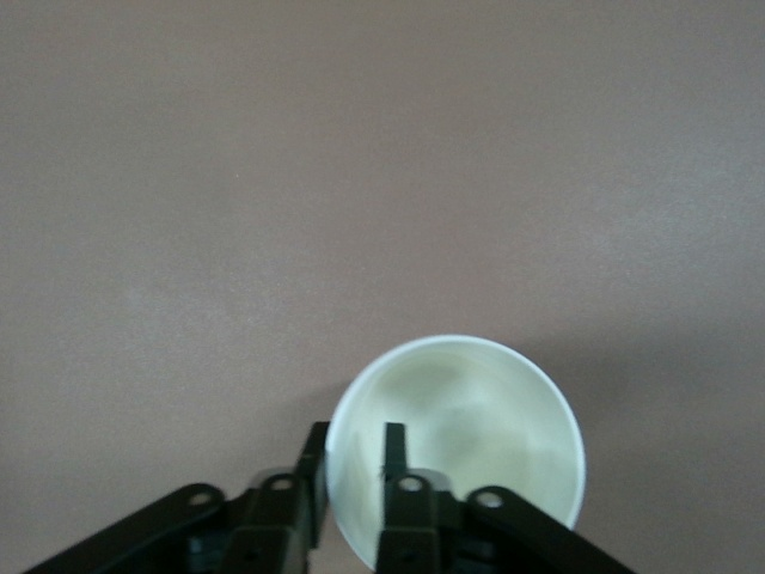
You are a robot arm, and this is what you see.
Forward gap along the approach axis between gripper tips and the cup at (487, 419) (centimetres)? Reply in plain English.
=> Depth-wise, along the approach, the cup at (487, 419) lies in front of the fingers by 3.4 cm.
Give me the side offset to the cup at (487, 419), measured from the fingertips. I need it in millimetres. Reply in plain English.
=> The left/right displacement of the cup at (487, 419) relative to the tool tip is 53 mm to the right.
